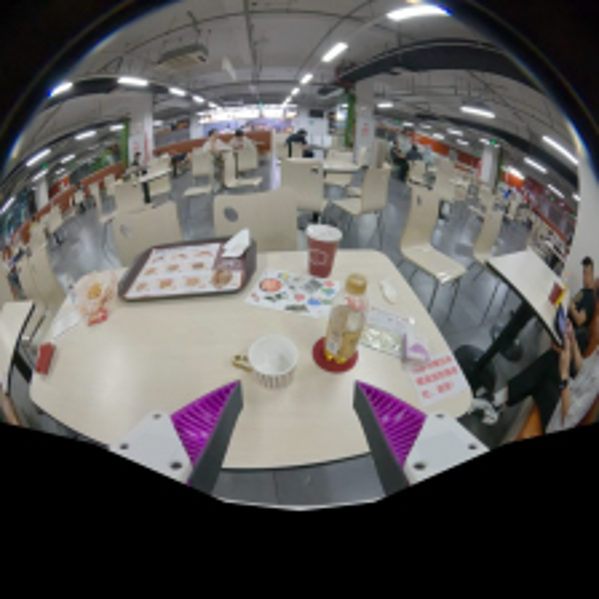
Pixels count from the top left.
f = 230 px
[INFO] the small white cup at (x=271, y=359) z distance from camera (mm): 413
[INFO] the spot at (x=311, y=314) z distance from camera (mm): 524
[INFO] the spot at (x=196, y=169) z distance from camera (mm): 3112
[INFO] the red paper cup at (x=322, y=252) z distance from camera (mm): 571
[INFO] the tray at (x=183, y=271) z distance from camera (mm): 621
